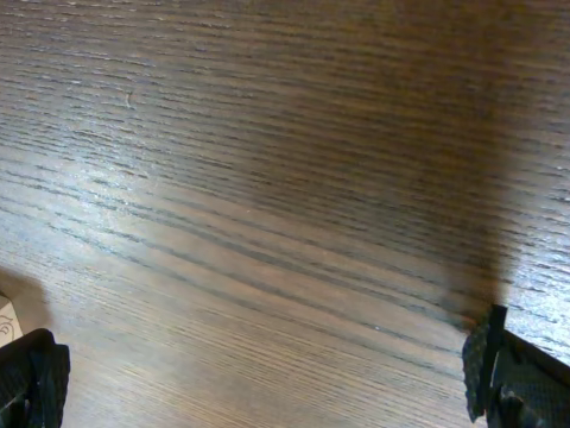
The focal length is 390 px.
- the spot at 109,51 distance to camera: 0.09 m.
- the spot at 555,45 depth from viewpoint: 0.07 m.
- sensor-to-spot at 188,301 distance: 0.13 m.
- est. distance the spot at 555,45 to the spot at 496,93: 0.01 m.
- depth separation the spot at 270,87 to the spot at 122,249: 0.04 m.
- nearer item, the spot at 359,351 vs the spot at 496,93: The spot at 496,93.
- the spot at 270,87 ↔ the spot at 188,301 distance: 0.08 m.
